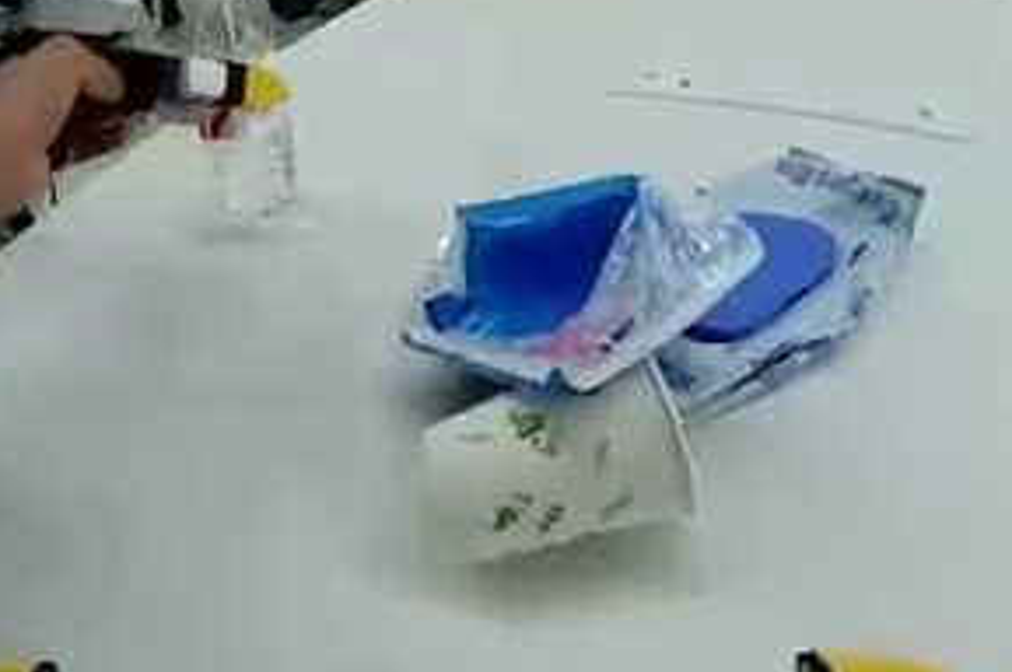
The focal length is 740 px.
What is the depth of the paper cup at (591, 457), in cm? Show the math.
Physical size: about 8.5 cm
Endpoints: (424, 494), (684, 437)
Size in the image = sqrt((684 - 424)^2 + (494 - 437)^2) = 266 px
Distance from the camera = focal length * physical size / size in the image = 740 * 8.5 / 266 = 23.6 cm
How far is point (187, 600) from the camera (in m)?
0.277
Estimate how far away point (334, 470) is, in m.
0.315
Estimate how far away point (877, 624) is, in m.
0.204
